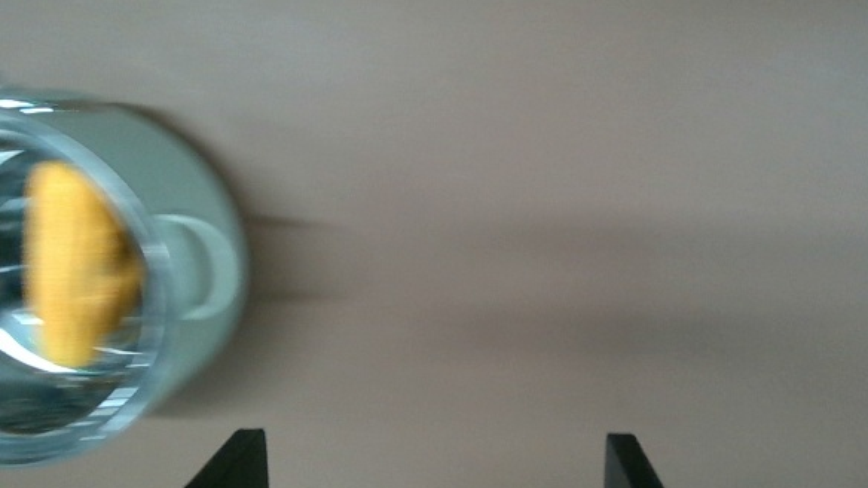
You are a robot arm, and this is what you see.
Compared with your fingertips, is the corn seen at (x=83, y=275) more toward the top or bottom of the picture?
top
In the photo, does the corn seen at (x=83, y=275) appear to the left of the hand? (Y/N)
Y
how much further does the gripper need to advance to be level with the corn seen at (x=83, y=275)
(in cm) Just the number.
26.4
